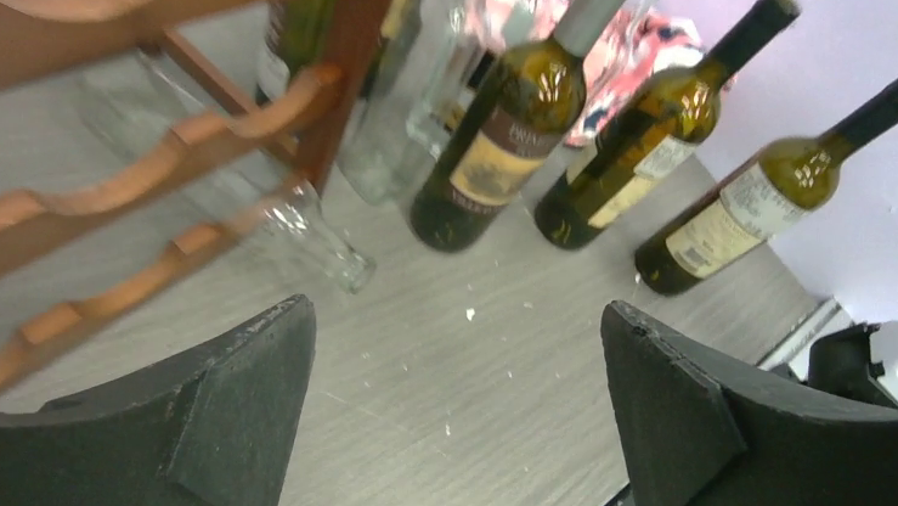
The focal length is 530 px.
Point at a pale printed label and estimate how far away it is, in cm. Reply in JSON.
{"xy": [754, 213], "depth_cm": 48.1}
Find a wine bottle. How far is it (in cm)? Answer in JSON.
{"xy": [781, 184], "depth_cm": 45.9}
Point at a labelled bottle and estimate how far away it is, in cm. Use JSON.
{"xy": [531, 95], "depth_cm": 35.4}
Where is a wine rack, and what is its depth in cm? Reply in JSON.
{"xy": [116, 16], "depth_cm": 18.6}
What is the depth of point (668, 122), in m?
0.430
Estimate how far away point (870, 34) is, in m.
0.637
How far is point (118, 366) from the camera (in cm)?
33.7
